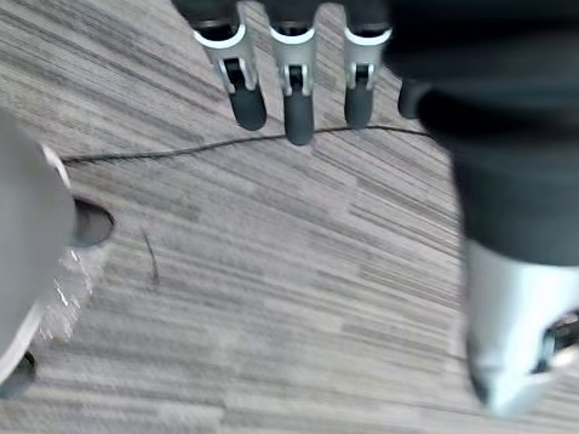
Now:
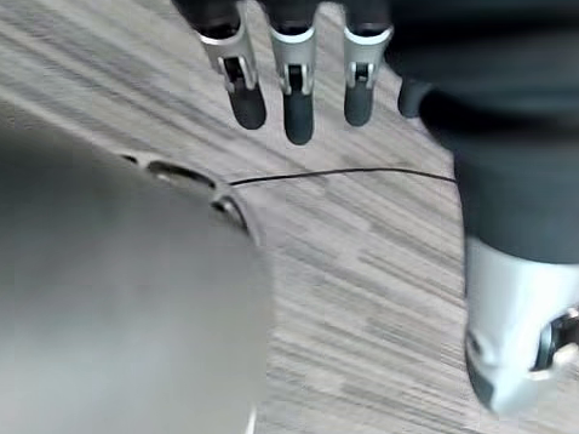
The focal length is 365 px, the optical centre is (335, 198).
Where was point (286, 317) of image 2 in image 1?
[287, 268]
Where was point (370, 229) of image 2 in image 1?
[356, 184]
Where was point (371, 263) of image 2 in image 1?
[359, 215]
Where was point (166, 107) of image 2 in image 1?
[152, 70]
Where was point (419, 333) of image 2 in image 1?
[405, 276]
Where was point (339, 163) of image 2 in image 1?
[325, 122]
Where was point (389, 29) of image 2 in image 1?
on the gripper
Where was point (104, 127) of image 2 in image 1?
[92, 93]
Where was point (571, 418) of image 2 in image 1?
hidden
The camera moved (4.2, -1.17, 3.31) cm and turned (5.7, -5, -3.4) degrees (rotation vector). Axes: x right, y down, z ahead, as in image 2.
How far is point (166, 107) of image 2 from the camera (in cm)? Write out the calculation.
Match in image 1: (152, 70)
Lens distortion: small
With the camera's turn undone = (152, 70) rotated by (-5.7, 5, 3.4) degrees = (201, 105)
Shift in x = 201 - 166 = 35 px
Pixels from centre = 201 - 335 = -134 px
Depth = (focal length * move right - pixels from centre * move ahead) / shift = (365 * 4.2 - (-134) * 3.31) / 35 = (1533 - (-443.54)) / 35 = 1976.54 / 35 = 56.5 cm
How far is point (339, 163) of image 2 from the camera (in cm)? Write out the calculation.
Match in image 1: (325, 122)
Lens distortion: small
With the camera's turn undone = (325, 122) rotated by (-5.7, 5, 3.4) degrees = (360, 160)
Shift in x = 360 - 339 = 21 px
Pixels from centre = 360 - 335 = 25 px
Depth = (focal length * move right - pixels from centre * move ahead) / shift = (365 * 4.2 - 25 * 3.31) / 21 = (1533 - 82.75) / 21 = 1450.25 / 21 = 69.1 cm
